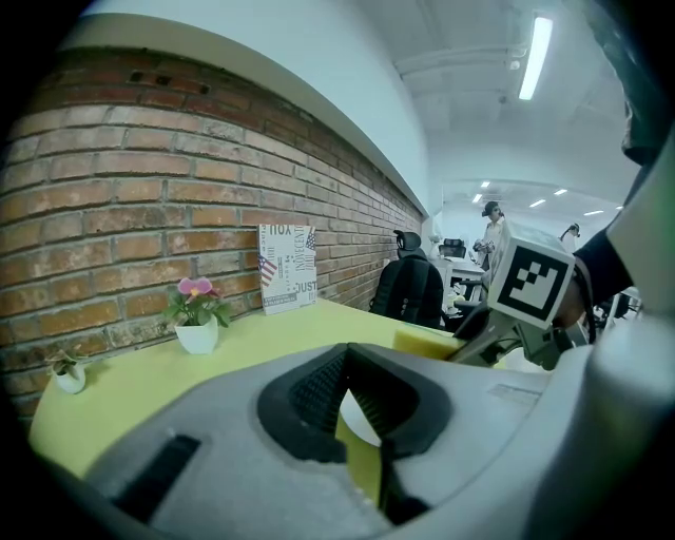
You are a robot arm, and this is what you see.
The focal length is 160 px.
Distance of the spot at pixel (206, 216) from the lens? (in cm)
~29.7 centimetres.

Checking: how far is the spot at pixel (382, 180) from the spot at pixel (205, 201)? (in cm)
~108.8 centimetres.

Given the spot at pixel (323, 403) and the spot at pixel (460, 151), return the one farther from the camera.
The spot at pixel (460, 151).

